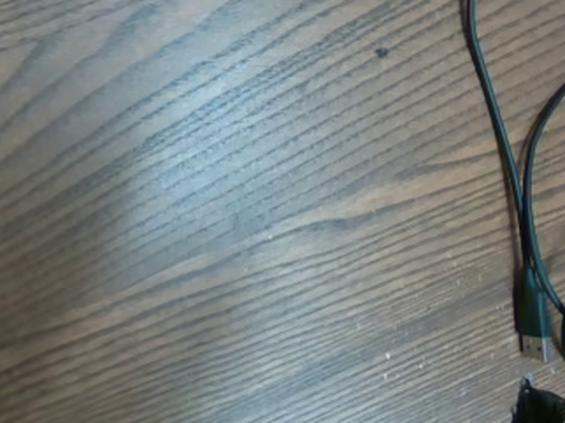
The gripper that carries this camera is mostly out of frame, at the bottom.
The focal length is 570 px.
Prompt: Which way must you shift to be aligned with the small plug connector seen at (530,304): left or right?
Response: Right

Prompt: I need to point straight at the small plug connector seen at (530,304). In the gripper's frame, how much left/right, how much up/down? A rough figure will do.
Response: Right by 15 centimeters; down by 10 centimeters

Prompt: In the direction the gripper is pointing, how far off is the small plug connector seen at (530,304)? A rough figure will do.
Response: 18 centimeters

